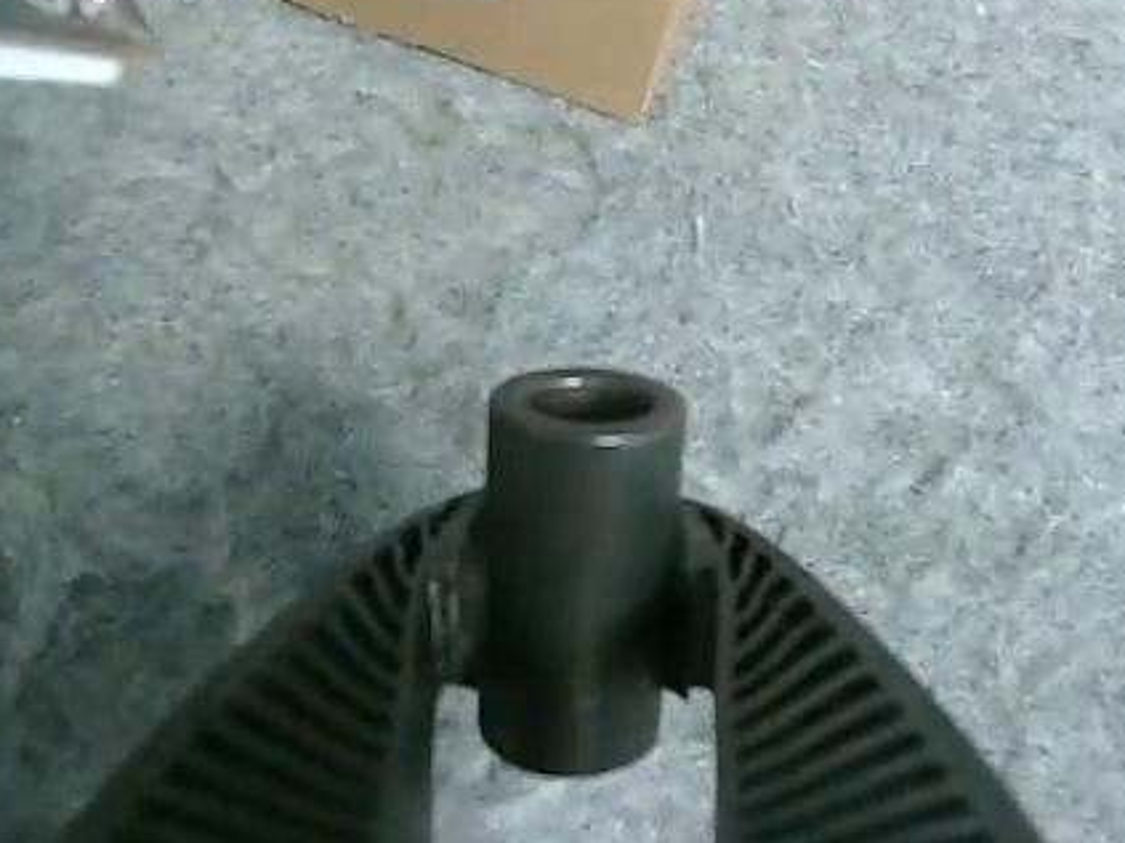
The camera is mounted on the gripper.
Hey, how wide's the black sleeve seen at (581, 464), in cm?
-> 1.8 cm
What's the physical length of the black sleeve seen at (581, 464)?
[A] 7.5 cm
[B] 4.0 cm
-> B
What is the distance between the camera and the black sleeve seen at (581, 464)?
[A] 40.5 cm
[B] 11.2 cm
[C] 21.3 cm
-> B
